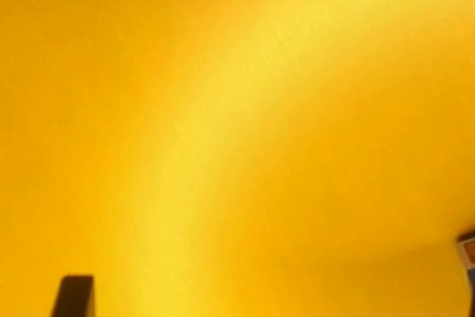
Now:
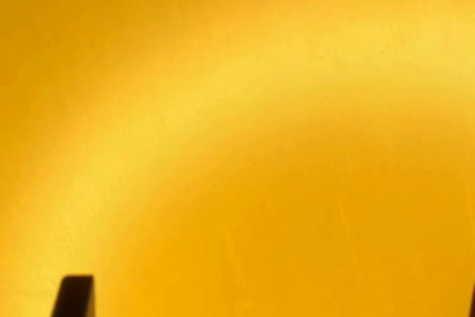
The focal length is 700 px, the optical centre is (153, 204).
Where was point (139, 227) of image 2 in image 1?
[31, 56]
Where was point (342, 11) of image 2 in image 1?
out of view
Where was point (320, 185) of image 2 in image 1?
out of view
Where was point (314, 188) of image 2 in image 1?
out of view
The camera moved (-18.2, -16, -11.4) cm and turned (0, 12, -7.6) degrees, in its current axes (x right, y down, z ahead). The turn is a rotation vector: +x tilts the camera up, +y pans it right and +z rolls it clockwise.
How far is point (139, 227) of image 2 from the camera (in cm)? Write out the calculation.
Match in image 1: (31, 56)
Lens distortion: small
With the camera's turn undone = (31, 56) rotated by (0, -12, 7.6) degrees = (-105, 22)
Disparity in x = -105 - 139 = -244 px
Pixels from centre = -105 - 153 = -258 px
Depth = (focal length * move right - pixels from centre * move ahead) / disparity = (700 * (-18.2) - (-258) * (-11.4)) / (-244) = (-12740 - 2941.2) / (-244) = -15681.2 / (-244) = 64.3 cm
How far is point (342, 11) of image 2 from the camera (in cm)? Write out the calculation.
Match in image 1: out of view, so can't triangulate
Estimated depth: about 54.5 cm
